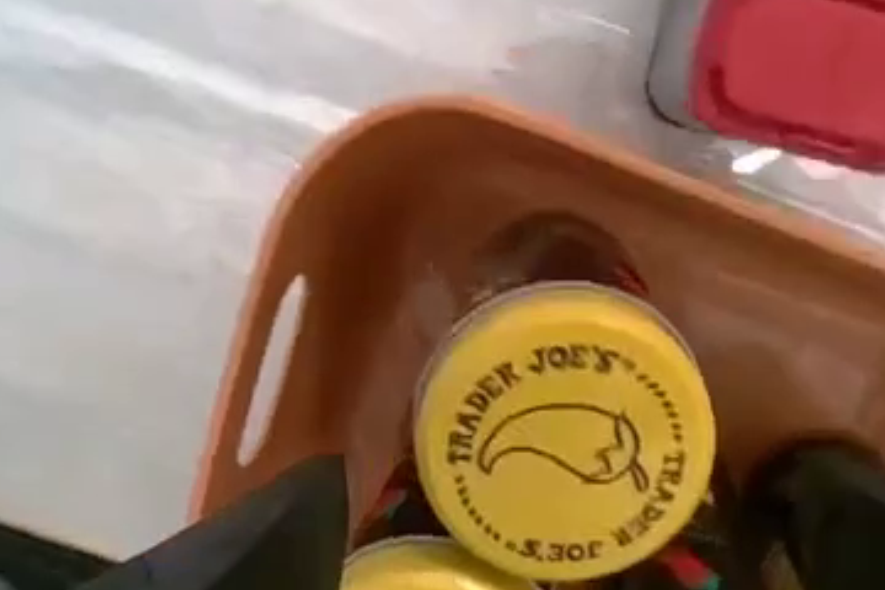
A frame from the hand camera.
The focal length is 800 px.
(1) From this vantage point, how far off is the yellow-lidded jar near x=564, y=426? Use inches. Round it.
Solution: 5 inches
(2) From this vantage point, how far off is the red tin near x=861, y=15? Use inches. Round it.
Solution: 5 inches
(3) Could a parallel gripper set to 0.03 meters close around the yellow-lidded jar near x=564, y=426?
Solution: No
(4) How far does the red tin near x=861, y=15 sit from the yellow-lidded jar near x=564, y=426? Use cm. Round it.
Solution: 9 centimeters
